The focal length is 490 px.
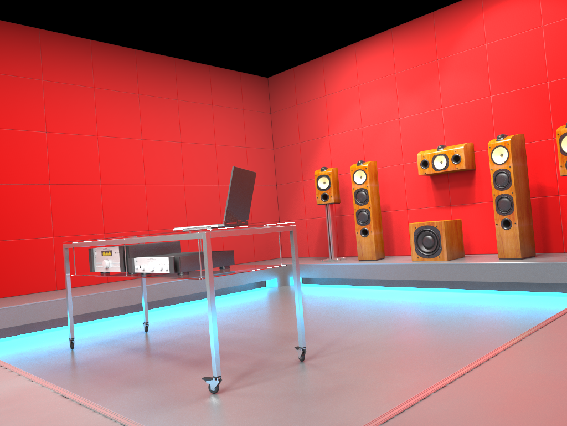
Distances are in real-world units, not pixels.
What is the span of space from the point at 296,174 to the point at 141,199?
211 cm

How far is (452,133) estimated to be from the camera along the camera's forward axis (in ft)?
16.3

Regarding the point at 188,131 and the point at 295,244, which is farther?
the point at 188,131

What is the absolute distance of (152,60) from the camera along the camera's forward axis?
5.55m

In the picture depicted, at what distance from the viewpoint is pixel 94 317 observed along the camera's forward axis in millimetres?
4257

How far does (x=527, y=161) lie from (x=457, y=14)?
163 centimetres

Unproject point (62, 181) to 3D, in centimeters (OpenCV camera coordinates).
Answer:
(-214, -31, 474)

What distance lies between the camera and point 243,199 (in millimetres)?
2509

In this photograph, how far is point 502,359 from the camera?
138cm

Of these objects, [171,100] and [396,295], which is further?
[171,100]

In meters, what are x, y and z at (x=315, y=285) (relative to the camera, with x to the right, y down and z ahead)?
(0.35, 0.80, 5.39)

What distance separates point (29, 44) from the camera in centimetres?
462

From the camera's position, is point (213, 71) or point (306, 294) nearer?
point (306, 294)

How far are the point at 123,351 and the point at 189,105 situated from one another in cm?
358

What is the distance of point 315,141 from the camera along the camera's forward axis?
6.25 metres

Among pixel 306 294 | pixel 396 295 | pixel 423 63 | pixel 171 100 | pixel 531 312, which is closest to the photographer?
pixel 531 312

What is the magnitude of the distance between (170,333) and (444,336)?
181cm

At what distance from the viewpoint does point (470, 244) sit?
15.9 feet

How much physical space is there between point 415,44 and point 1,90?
408cm

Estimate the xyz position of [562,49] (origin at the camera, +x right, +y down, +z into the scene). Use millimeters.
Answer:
(2401, -1406, 4220)

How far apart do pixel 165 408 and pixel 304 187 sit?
4.67 m

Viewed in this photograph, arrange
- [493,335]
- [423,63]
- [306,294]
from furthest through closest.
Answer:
[423,63] > [306,294] > [493,335]

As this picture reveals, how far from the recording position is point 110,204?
5.07 m
